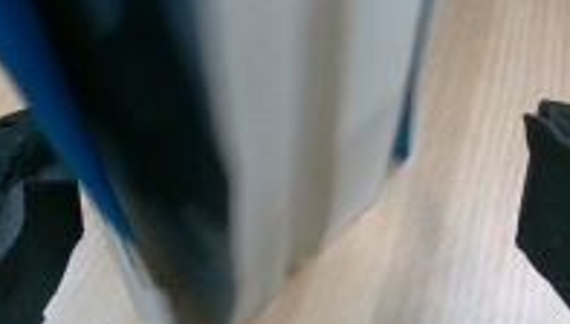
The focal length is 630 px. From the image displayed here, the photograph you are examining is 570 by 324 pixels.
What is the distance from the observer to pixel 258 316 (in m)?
0.142

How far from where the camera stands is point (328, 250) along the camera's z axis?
0.150 m

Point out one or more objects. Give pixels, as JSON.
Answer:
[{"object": "book", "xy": [285, 56]}]

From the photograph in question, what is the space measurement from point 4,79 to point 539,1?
16.4 centimetres

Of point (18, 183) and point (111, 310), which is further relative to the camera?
point (111, 310)

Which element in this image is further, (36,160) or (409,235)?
(409,235)

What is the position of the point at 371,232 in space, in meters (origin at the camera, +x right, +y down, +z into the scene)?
(0.021, 0.017, 0.152)

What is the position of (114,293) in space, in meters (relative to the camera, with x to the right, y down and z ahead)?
(-0.040, 0.031, 0.146)

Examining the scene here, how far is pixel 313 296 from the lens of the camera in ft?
0.473

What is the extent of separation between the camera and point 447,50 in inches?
7.26

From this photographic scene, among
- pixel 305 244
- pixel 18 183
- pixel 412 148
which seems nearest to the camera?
pixel 18 183

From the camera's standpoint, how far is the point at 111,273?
0.148 meters

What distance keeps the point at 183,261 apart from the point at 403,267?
0.054m

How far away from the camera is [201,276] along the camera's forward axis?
125 millimetres

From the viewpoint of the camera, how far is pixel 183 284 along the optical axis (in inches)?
5.12

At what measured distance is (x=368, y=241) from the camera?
15.1 cm

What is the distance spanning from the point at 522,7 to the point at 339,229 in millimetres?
98

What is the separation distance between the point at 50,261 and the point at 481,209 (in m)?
0.106
